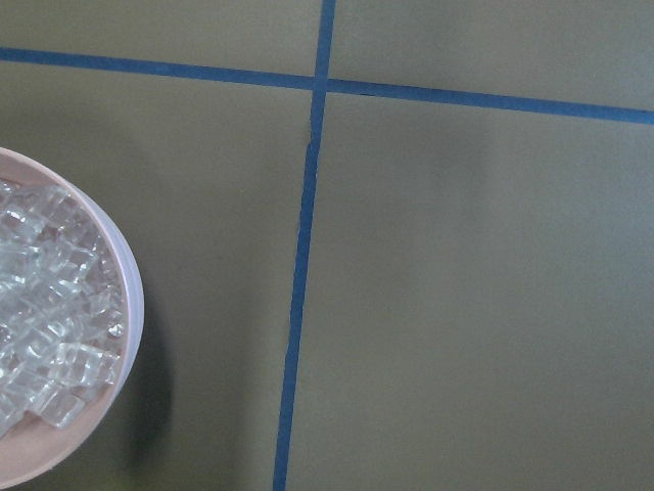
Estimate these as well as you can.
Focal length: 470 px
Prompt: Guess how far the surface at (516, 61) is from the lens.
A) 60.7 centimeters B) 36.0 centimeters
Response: B)

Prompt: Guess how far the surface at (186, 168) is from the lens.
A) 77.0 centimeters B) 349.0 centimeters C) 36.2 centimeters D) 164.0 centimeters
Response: C)

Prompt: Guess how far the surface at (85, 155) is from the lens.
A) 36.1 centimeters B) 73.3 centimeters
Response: A)

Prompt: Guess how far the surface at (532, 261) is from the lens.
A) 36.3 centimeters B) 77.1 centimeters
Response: A)

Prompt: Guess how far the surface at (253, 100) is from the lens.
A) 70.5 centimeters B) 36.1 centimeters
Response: B)

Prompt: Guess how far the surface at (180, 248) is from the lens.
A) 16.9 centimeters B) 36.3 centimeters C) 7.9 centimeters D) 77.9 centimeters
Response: B)

